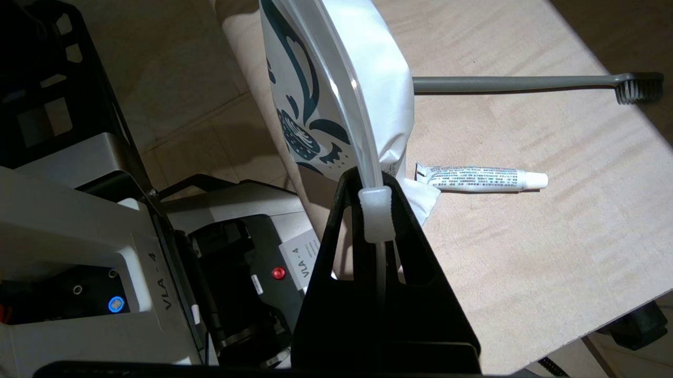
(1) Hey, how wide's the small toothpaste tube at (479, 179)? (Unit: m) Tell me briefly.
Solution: The small toothpaste tube at (479, 179) is roughly 0.015 m across.
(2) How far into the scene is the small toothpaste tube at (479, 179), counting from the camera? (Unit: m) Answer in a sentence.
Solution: In camera coordinates, the small toothpaste tube at (479, 179) has a depth of 0.196 m.
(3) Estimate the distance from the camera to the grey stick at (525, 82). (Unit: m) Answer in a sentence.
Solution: In this image, the depth of the grey stick at (525, 82) is roughly 0.213 m.
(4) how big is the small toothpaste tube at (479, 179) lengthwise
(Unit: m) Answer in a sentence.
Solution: Measured along its longest side, the small toothpaste tube at (479, 179) is about 0.075 m.
